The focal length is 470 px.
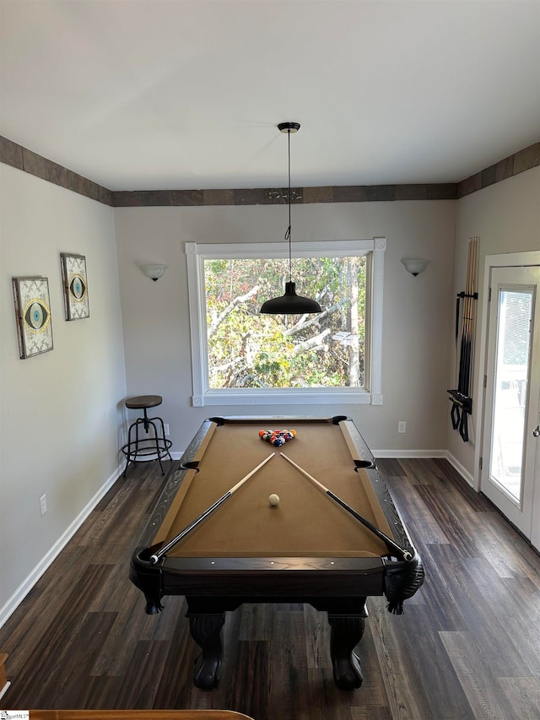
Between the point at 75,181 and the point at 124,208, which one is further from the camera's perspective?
the point at 124,208

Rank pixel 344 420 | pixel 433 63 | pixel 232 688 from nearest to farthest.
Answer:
pixel 433 63, pixel 232 688, pixel 344 420

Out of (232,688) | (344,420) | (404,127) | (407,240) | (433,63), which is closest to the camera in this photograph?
(433,63)

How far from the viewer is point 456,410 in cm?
480

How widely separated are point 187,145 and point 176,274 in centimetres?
194

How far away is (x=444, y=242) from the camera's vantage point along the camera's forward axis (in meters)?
4.78

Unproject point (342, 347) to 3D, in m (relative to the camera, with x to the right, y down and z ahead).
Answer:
(0.79, -0.14, 5.10)

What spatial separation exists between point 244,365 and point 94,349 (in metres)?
1.59

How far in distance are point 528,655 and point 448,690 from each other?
536 millimetres

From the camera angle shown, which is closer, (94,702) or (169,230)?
(94,702)

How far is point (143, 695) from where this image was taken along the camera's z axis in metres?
2.24

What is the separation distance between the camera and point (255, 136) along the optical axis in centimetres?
290

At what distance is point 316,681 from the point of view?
2.31 metres

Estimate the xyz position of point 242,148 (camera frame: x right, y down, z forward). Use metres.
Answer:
(-0.19, -1.44, 3.17)

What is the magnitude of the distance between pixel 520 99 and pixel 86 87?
2.10 m

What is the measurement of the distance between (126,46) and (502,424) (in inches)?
146

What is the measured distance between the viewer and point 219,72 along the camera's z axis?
6.42ft

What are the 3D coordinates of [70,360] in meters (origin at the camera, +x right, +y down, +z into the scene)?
(-1.61, 0.00, 3.77)

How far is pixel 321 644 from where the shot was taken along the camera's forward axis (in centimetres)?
255

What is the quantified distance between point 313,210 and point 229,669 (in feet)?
12.9

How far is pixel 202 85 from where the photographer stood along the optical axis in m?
2.09

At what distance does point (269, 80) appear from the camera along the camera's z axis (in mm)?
2049

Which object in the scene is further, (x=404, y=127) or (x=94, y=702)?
(x=404, y=127)
